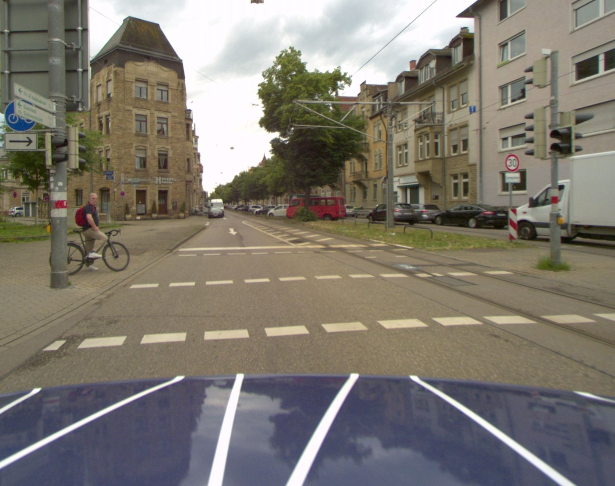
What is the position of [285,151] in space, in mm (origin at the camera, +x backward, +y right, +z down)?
(-27798, -1990, -7608)

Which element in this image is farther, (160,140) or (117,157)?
(160,140)

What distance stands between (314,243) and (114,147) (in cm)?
2533

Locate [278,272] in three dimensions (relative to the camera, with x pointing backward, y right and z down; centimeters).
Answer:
(-835, -80, 71)

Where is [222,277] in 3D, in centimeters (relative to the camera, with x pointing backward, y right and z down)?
(-746, -195, 76)

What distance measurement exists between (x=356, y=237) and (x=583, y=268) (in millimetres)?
7835

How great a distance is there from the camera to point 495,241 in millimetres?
16294

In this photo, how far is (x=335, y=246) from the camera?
45.6ft

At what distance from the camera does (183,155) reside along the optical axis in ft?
110

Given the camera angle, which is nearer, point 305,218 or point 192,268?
point 192,268

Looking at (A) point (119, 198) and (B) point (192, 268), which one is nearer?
(B) point (192, 268)

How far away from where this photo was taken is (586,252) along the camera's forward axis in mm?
12986

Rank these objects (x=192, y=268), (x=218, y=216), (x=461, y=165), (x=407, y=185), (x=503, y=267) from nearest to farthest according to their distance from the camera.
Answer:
(x=192, y=268)
(x=503, y=267)
(x=461, y=165)
(x=407, y=185)
(x=218, y=216)

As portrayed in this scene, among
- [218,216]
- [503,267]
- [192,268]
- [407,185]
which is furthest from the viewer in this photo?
[218,216]

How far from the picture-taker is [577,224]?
1308 cm

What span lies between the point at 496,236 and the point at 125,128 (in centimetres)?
3032

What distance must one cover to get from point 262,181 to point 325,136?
1910 centimetres

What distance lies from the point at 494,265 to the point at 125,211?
30147 mm

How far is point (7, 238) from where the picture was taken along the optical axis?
36.3ft

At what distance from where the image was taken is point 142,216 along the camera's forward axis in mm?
31475

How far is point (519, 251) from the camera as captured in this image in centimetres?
1224

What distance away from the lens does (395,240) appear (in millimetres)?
14986

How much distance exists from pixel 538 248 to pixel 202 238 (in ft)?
42.6
